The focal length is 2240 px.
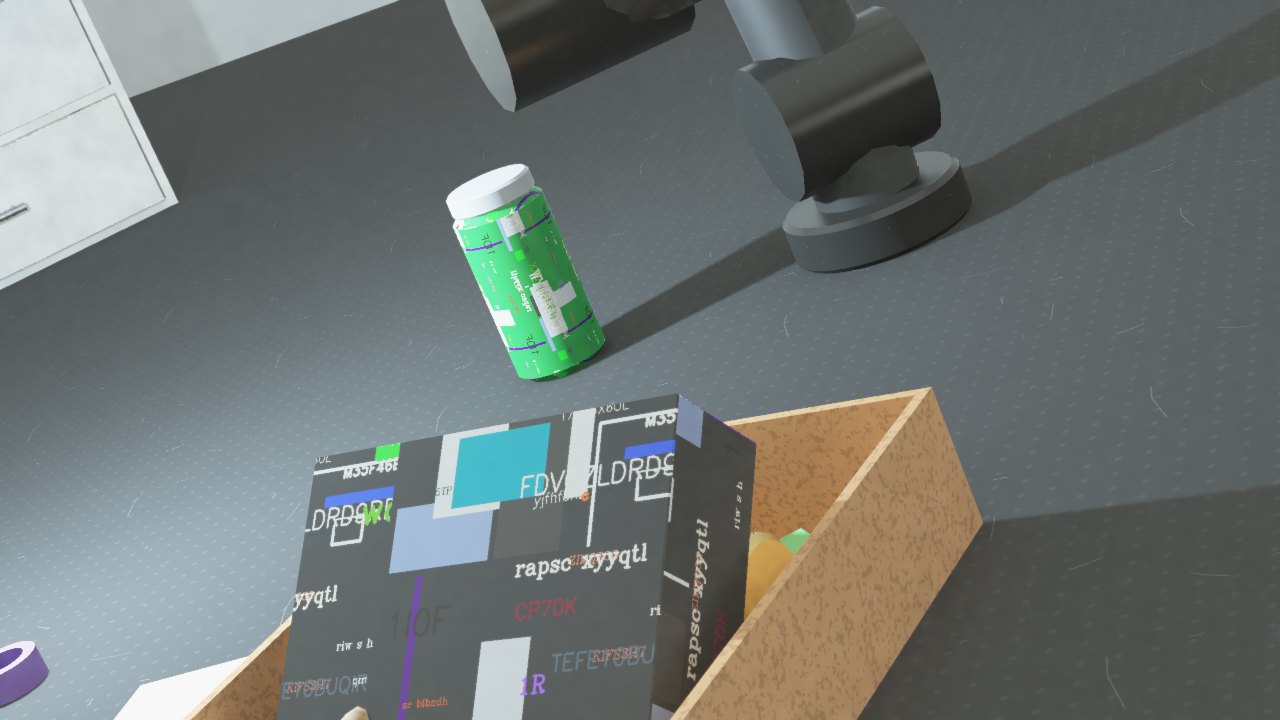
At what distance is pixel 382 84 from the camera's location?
309.7 cm

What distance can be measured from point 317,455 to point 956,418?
22.27 inches

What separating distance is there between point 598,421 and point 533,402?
0.558 meters

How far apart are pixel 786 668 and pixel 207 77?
10.515 ft

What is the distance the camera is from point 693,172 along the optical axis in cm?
195.1

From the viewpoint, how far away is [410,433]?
1.575 meters

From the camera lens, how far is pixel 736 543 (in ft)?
3.196

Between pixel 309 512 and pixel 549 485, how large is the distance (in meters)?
0.144

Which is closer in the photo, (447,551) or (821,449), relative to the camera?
(447,551)

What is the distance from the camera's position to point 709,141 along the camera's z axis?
2.035 metres

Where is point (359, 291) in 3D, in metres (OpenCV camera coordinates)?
(-0.253, -0.062, 2.026)

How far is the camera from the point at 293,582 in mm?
1386

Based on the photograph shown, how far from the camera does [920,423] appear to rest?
1.048 meters

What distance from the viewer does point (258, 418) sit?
1.765 metres

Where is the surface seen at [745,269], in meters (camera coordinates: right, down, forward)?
(0.076, -0.066, 1.625)

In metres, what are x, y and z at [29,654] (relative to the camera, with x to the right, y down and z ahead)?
(-0.379, 0.183, 1.394)

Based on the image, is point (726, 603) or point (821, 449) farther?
point (821, 449)

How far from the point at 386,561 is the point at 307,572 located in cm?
4.9

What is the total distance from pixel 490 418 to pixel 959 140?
44.4 cm

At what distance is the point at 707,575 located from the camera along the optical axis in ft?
3.121

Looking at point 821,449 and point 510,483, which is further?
point 821,449

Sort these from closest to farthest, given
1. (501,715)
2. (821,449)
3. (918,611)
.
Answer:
(501,715)
(918,611)
(821,449)

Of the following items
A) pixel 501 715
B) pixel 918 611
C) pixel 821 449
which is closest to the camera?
pixel 501 715
